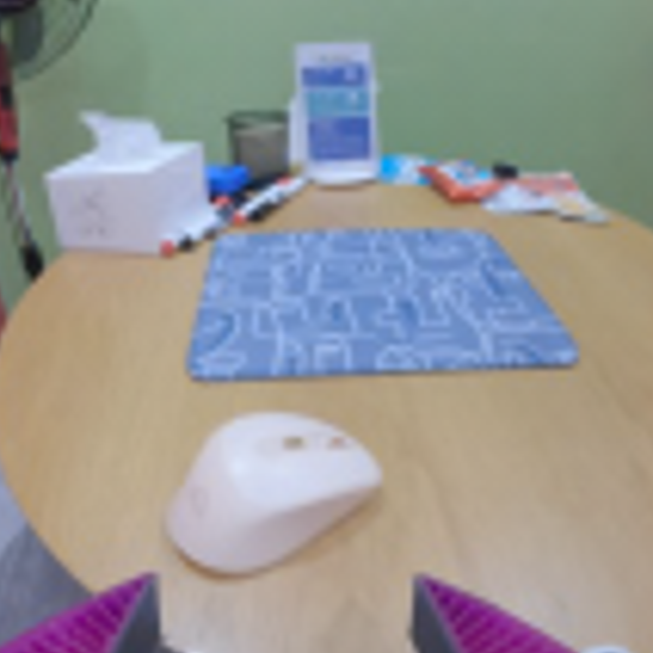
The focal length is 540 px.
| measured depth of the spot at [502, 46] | 1330 millimeters |
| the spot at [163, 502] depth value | 275 millimeters |
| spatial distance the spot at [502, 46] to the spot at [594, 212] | 935 millimeters |
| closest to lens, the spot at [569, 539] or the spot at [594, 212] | The spot at [569, 539] |
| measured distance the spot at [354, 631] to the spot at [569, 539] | 129 millimeters |
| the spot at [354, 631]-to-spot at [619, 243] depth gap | 387 millimeters |
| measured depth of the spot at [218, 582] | 235 millimeters |
